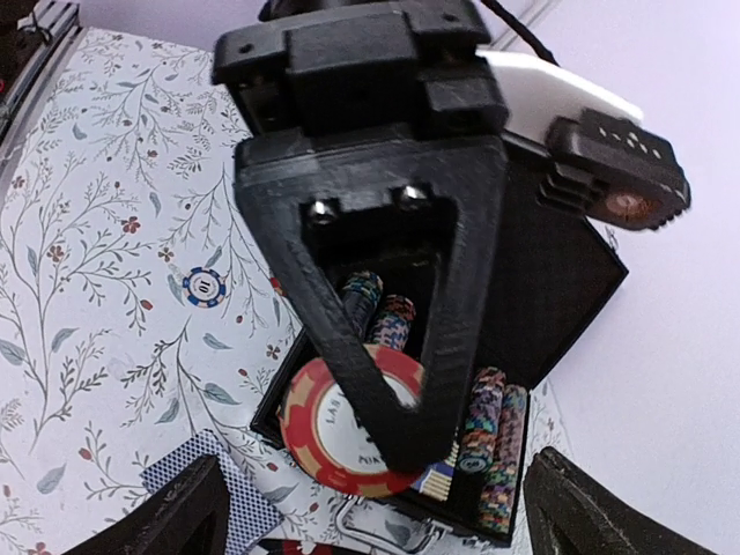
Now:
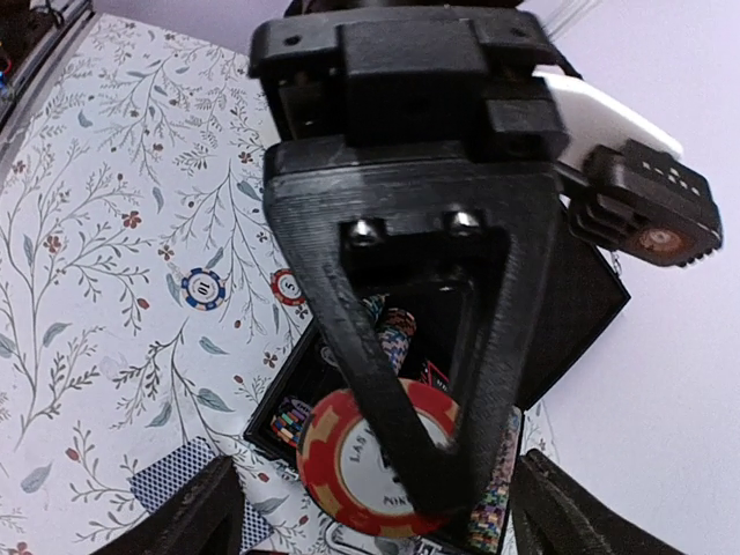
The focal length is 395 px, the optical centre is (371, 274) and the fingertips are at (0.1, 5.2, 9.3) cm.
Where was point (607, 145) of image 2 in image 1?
[565, 115]
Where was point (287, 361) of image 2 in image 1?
[289, 352]
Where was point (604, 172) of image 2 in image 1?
[561, 142]
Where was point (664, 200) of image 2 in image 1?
[622, 164]
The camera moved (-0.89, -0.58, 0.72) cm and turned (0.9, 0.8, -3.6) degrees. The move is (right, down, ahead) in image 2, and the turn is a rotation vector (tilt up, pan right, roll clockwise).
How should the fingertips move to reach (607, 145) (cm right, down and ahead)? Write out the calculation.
In image 1: (565, 115)
Lens distortion: too large to triangulate
Estimated depth ~ 10.4 cm
Right of the camera ~ 7.4 cm
Down from the camera ~ -4.1 cm
From the fingertips = (right, down, depth) - fingertips = (7.4, -4.1, 10.4) - (0.1, 5.2, 9.3) = (7.3, -9.3, 1.1) cm
Between the fingers? no
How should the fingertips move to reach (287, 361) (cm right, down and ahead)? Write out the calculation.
In image 1: (289, 352)
Lens distortion: small
With the camera's turn undone = (289, 352) rotated by (-0.9, -0.8, 3.6) degrees = (278, 353)
Shift in x = 278 - 287 = -9 px, too small to triangulate
Estimated depth ~ 31.1 cm
Right of the camera ~ -6.9 cm
Down from the camera ~ 7.0 cm
From the fingertips = (right, down, depth) - fingertips = (-6.9, 7.0, 31.1) - (0.1, 5.2, 9.3) = (-7.0, 1.8, 21.8) cm
Between the fingers? no
